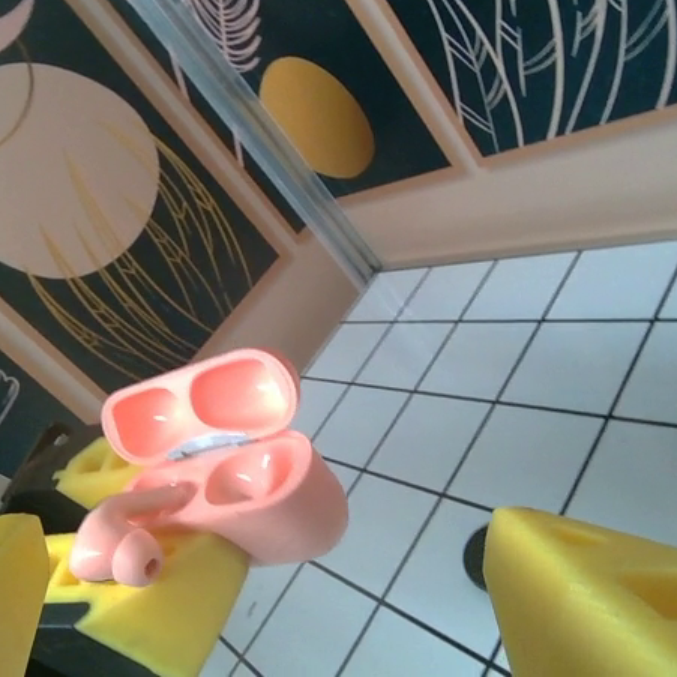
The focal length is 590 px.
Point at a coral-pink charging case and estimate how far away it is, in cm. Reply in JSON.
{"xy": [267, 493], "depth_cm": 13.8}
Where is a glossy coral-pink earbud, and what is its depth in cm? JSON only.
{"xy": [113, 548], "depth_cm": 12.8}
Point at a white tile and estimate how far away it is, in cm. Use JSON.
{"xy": [574, 368], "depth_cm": 49.9}
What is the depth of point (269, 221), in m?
0.85
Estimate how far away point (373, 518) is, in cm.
52.7
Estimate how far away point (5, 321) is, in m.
0.68
